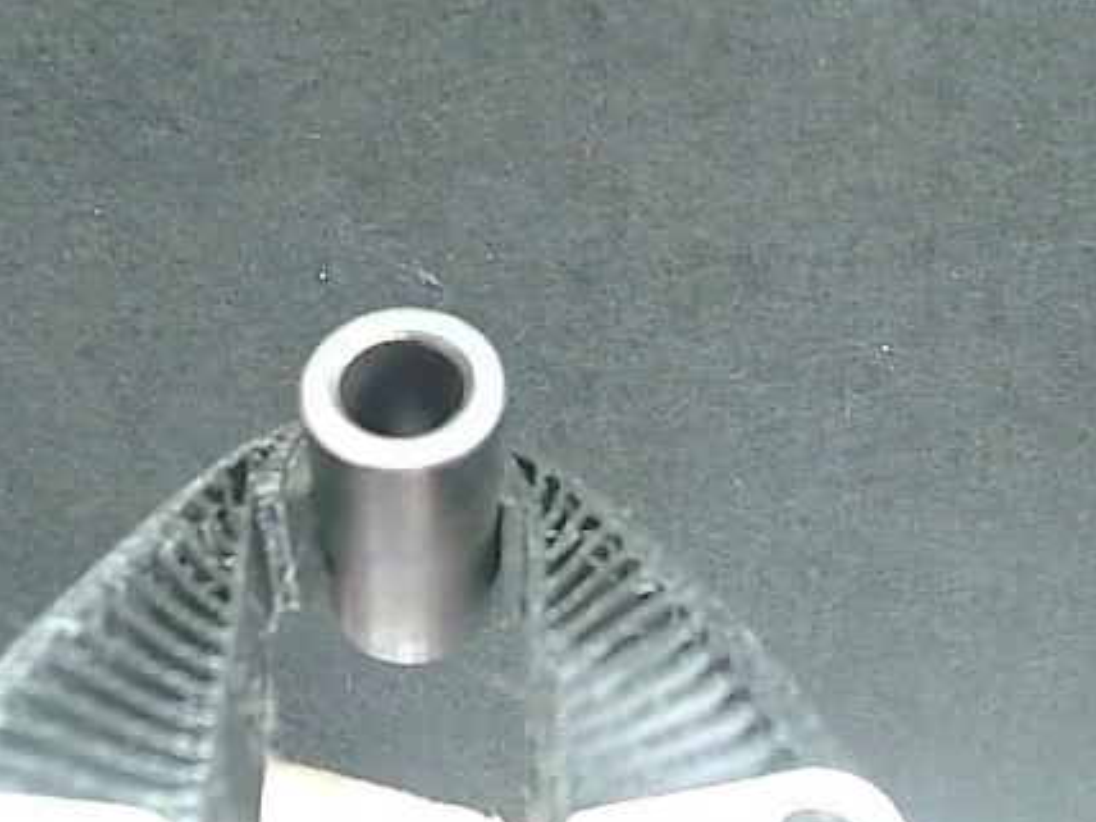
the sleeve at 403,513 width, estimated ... 2 centimeters
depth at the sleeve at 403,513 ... 11 centimeters
